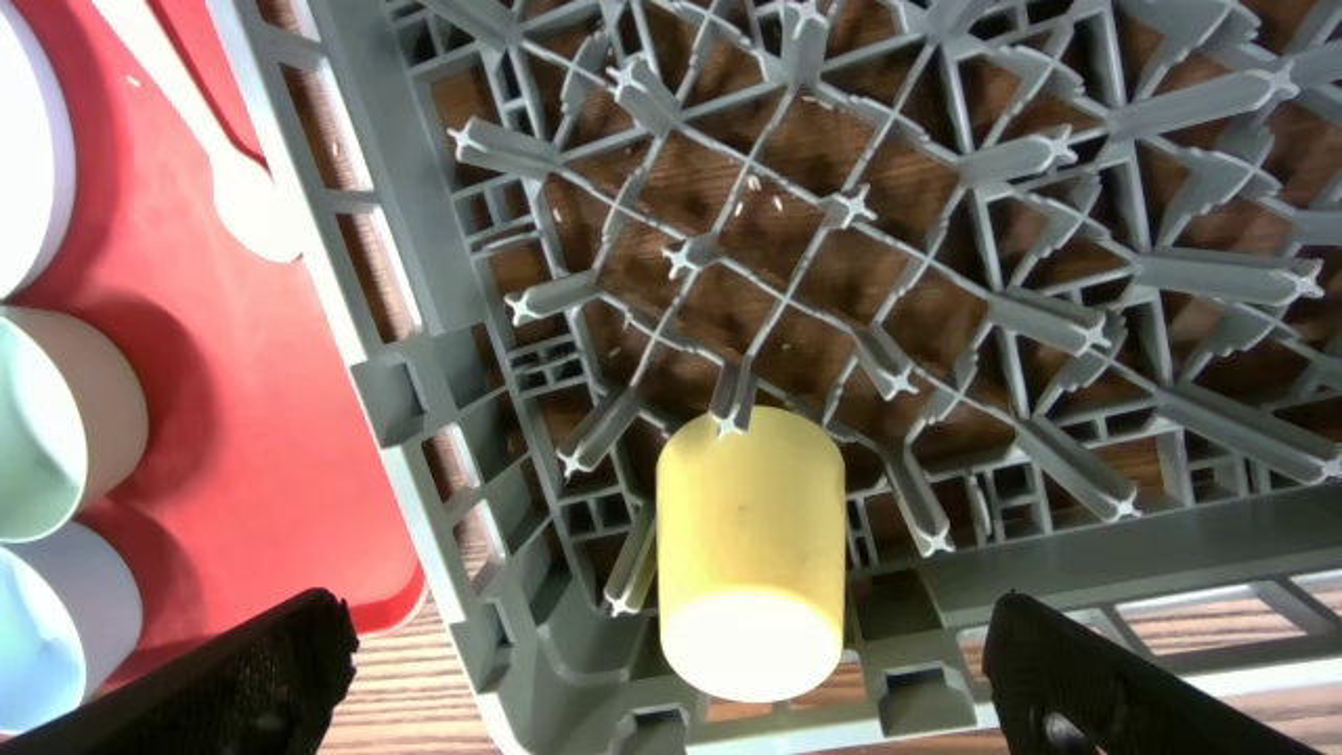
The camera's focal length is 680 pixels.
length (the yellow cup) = 9.1 centimetres.
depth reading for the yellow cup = 20.8 centimetres.
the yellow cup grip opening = 6.1 centimetres.
